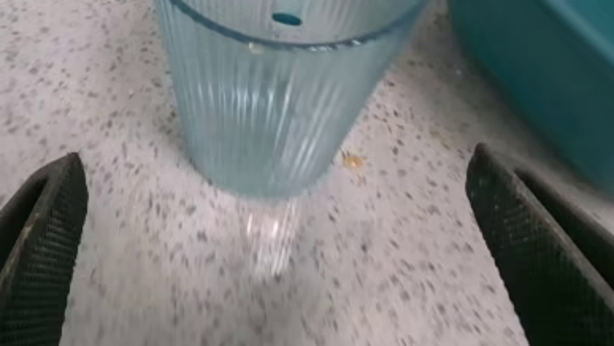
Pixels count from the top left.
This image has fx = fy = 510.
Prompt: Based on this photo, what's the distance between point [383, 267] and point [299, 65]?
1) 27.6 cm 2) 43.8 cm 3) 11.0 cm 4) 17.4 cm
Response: 3

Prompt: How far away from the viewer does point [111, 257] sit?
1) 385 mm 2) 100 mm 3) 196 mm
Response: 3

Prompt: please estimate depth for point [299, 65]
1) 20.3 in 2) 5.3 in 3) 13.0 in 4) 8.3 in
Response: 2

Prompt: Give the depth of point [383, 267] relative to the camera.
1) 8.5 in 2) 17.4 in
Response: 1

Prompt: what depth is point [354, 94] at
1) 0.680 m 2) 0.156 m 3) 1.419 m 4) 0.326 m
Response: 2

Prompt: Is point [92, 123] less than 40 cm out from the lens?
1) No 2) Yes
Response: 2

